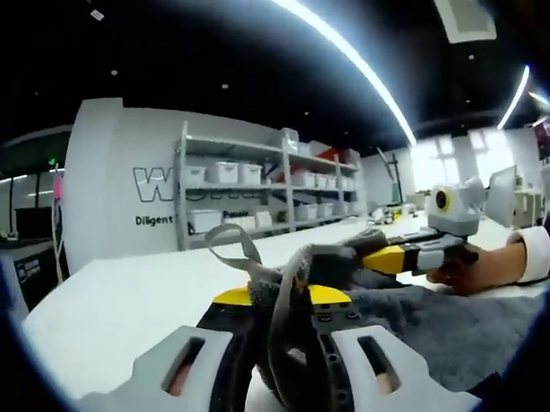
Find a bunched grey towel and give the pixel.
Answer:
[430,321]

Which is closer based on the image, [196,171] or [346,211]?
[196,171]

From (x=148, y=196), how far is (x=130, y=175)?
404mm

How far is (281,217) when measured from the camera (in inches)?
131.55

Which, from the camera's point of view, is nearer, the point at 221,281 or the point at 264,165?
the point at 221,281

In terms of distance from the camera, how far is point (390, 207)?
5.675 feet

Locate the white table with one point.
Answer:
[129,299]

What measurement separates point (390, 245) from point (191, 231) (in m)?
2.246

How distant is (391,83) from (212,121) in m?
3.227

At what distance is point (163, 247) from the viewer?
2.043 m

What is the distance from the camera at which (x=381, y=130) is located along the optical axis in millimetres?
3998

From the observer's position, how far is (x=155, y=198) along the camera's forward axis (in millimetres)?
2039

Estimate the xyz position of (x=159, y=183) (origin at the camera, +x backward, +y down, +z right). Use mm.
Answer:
(-2083, -302, -1613)

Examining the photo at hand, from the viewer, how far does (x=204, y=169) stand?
210.4 cm

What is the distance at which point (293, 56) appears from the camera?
174.3 cm

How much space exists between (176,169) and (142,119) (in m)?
0.996

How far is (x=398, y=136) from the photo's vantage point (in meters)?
4.368

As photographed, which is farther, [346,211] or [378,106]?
[346,211]

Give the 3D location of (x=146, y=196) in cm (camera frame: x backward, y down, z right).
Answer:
(-195.0, -12.4, -174.2)
